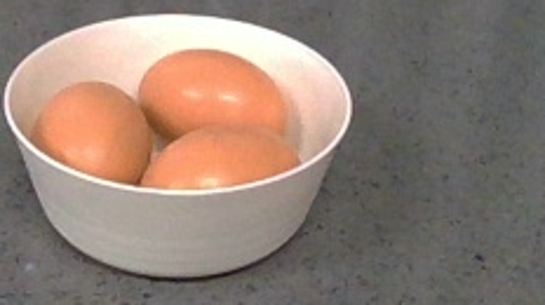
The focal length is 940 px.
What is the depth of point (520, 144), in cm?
38.3
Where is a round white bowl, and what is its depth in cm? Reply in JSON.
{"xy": [156, 233], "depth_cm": 28.8}
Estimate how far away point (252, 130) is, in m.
0.31
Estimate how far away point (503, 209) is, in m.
0.34
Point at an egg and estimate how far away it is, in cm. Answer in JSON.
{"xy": [212, 156], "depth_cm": 29.4}
